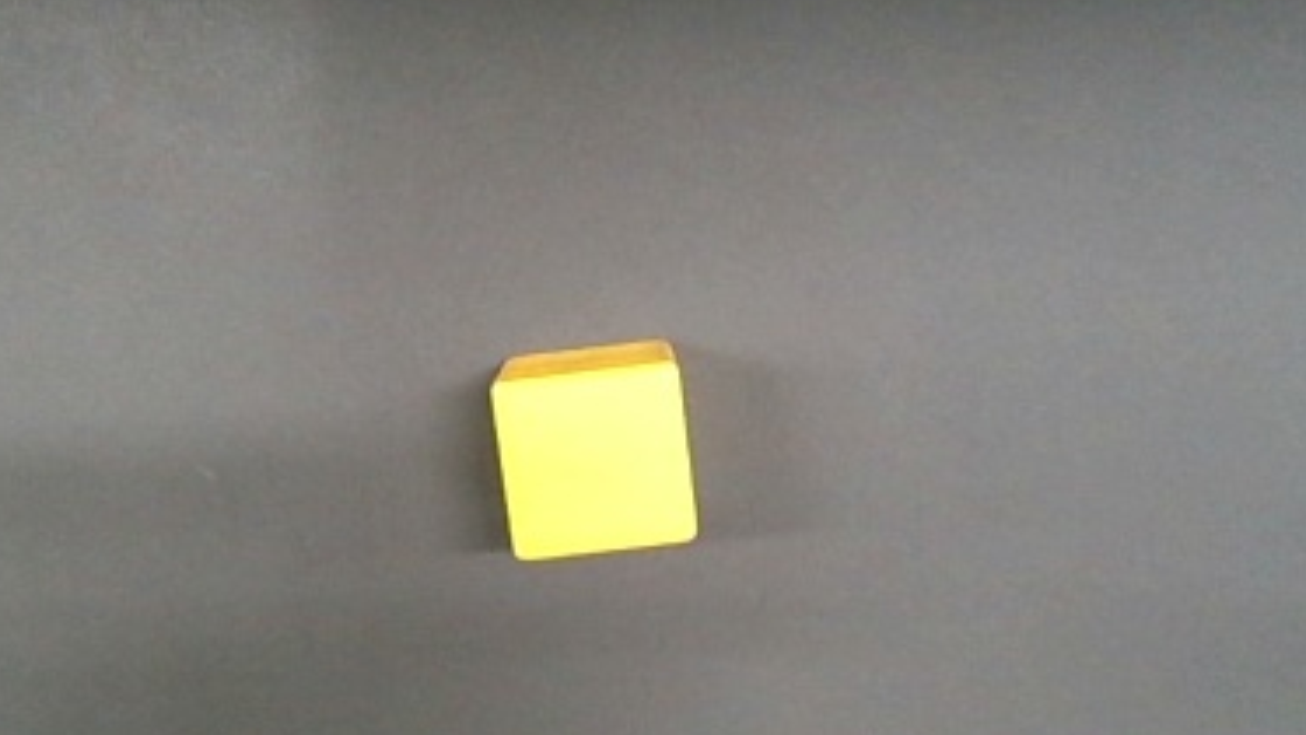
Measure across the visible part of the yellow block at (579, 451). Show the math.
Actual size ~ 4.9 cm
Endpoints: (502, 461), (686, 439)
Size in pixels = sqrt((686 - 502)**2 + (461 - 439)**2) = 185 px
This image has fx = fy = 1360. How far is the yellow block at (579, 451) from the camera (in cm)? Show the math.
Depth = focal length * actual size / size in pixels = 1360 * 4.9 / 185 = 36.0 cm
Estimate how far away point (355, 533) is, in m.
0.42
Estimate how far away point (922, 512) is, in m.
0.41
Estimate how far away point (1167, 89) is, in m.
0.39
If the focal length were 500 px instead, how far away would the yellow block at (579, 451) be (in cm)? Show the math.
Depth = focal length * actual size / size in pixels = 500 * 4.9 / 185 = 13.2 cm
